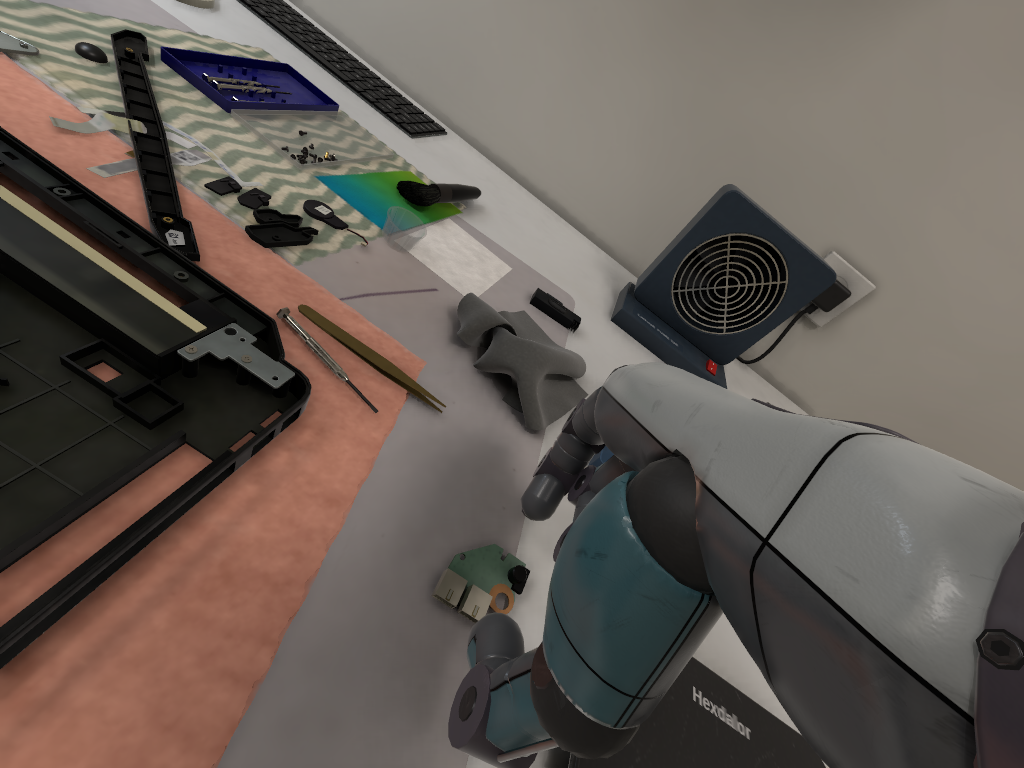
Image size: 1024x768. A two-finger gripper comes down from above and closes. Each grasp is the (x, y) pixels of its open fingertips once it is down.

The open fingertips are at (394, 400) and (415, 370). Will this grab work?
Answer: Yes

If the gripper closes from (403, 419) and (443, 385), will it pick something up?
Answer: Yes

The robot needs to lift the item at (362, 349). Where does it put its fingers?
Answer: [[366, 380], [395, 356]]

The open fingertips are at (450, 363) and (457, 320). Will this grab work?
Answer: No

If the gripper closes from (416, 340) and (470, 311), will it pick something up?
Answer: No

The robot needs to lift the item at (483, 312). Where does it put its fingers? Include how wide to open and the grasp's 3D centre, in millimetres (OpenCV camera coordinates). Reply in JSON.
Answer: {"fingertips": [[500, 414], [544, 405]], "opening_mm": 48, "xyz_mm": [9, 19, 304]}

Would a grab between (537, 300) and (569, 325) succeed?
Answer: No

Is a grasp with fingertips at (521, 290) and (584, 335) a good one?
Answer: Yes

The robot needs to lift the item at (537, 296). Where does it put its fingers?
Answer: [[523, 293], [581, 331]]

